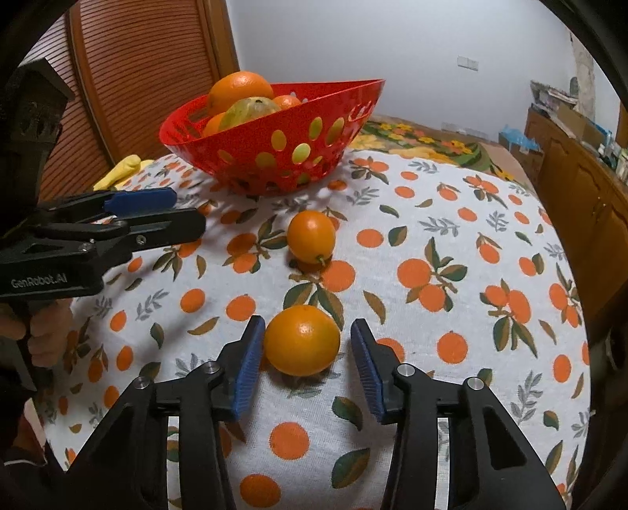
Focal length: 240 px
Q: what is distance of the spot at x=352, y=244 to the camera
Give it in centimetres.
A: 18 cm, roughly.
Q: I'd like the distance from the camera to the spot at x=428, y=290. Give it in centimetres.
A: That's 15 cm.
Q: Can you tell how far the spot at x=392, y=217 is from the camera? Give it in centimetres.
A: 20 cm.
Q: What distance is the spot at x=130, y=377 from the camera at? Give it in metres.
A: I'd estimate 0.12 m.
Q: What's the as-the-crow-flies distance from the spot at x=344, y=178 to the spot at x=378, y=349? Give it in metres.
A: My estimate is 0.20 m.
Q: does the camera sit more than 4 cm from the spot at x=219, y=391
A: Yes.
